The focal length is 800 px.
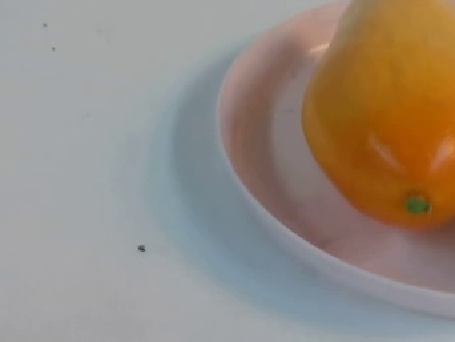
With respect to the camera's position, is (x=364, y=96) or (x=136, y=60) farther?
(x=136, y=60)

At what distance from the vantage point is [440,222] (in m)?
0.26

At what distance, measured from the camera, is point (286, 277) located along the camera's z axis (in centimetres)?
27.6

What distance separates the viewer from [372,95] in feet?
0.84

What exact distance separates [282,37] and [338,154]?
0.369 ft

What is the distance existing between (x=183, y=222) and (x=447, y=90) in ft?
0.35

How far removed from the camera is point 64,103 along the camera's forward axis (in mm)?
351

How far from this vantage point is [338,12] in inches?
14.57

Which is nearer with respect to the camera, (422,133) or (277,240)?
(422,133)

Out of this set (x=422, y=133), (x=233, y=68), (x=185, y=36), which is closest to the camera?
(x=422, y=133)

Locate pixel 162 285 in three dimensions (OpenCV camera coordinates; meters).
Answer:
(-0.022, 0.039, 0.275)

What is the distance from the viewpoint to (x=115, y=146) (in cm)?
33.0

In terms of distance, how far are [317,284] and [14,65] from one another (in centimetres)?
18.2

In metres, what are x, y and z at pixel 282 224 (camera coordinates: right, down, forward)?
(0.018, 0.018, 0.266)

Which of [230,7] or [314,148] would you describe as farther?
[230,7]

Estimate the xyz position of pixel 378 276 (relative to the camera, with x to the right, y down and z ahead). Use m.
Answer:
(0.051, 0.036, 0.272)

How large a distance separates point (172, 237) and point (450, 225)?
0.10 m

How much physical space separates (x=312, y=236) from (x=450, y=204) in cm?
5.6

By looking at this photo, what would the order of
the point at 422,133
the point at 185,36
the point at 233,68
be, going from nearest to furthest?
1. the point at 422,133
2. the point at 233,68
3. the point at 185,36

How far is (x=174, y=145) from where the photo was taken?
33.0cm

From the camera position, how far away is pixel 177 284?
0.28 meters

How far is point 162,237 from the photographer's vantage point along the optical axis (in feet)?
0.96

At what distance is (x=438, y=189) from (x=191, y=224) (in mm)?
95
